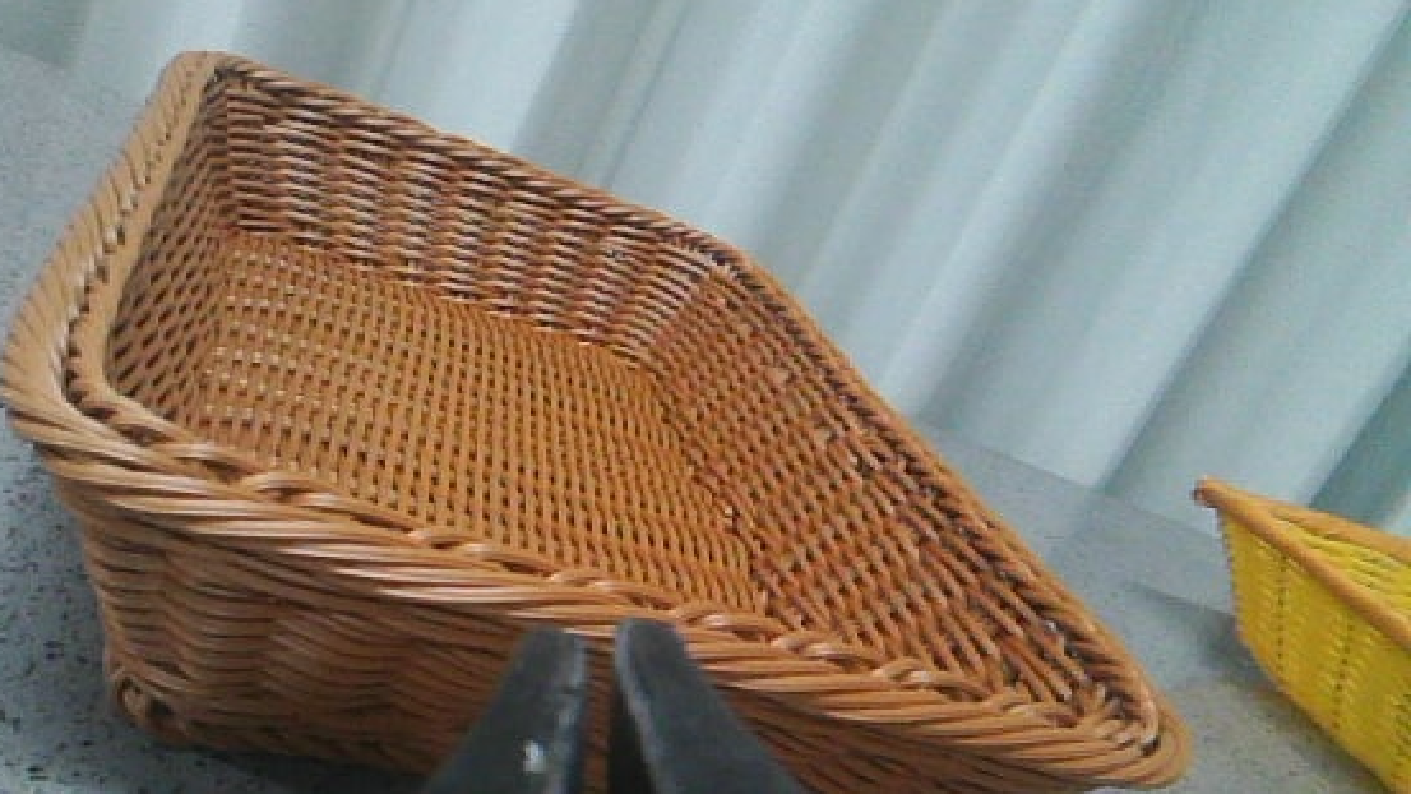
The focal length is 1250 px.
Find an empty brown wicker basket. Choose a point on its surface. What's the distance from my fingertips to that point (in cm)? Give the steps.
Where the fingertips would meet: at (592, 776), depth ≈ 11.6 cm
Empty brown wicker basket: at (544, 404), depth ≈ 42.7 cm
Ahead = object depth − fingertip depth = 42.7 − 11.6 = 31.1 cm
Right of the fingertips ≈ -1.7 cm
Down from the fingertips ≈ -3.8 cm
Distance = √(ahead² + right² + down²) = √(31.1² + (-1.7)² + (-3.8)²) = 31.4 cm
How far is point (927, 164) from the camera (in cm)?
70.3
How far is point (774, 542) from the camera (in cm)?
37.9
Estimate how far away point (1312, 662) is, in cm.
49.3
